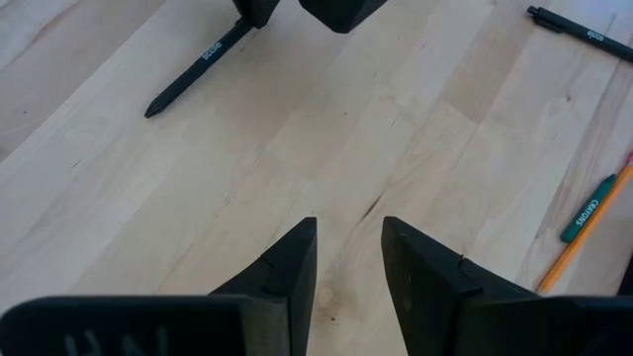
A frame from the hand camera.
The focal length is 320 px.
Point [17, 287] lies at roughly 213 mm from the camera.
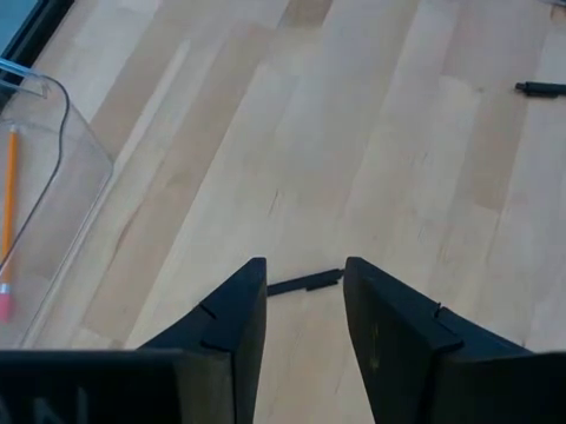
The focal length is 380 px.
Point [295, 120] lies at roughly 400 mm from the camera.
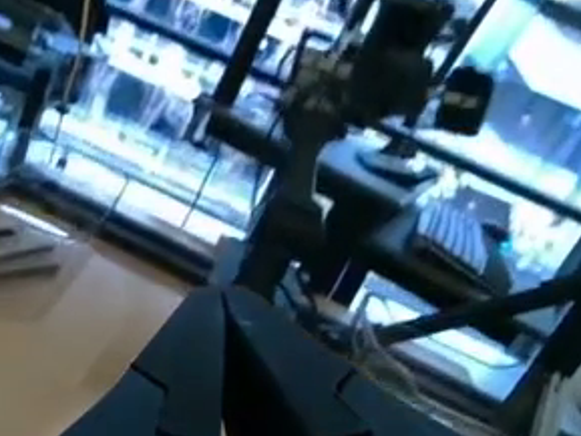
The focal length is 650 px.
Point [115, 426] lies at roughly 59 mm from the camera.
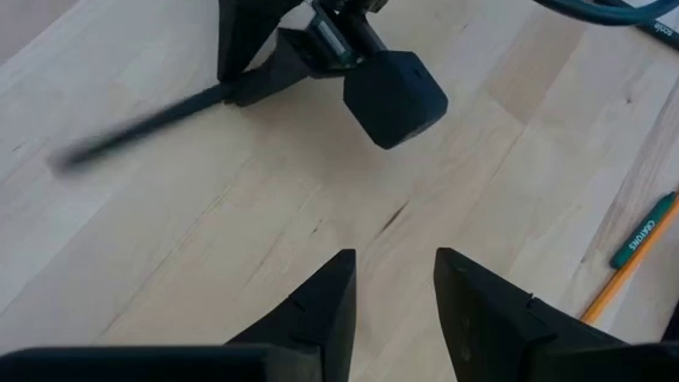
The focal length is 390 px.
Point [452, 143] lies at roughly 278 mm from the camera.
